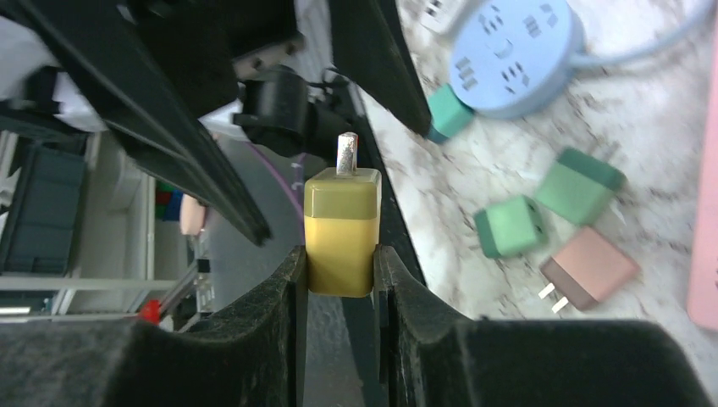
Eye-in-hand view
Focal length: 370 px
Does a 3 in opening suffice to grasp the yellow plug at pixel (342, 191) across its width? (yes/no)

Yes.

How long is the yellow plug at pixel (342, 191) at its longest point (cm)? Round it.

6 cm.

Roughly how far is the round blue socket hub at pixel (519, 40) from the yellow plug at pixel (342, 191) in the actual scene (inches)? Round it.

10 in.

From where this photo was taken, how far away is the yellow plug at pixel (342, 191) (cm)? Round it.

13 cm.

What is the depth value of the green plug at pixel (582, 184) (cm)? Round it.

25 cm.

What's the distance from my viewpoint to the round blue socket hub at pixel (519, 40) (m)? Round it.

0.30 m.

